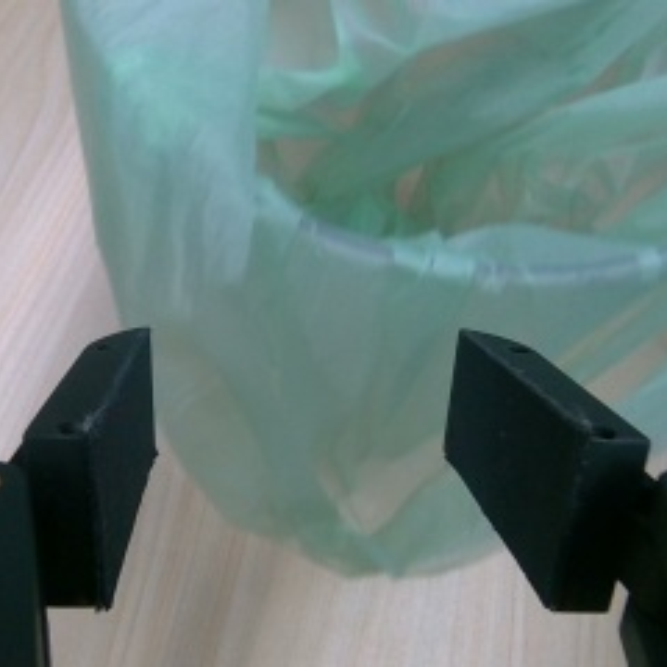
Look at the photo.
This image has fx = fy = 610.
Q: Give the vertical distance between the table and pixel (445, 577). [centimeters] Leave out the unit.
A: 0.0
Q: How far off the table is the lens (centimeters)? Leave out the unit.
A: 24.7
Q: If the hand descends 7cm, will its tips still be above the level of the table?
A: Yes.
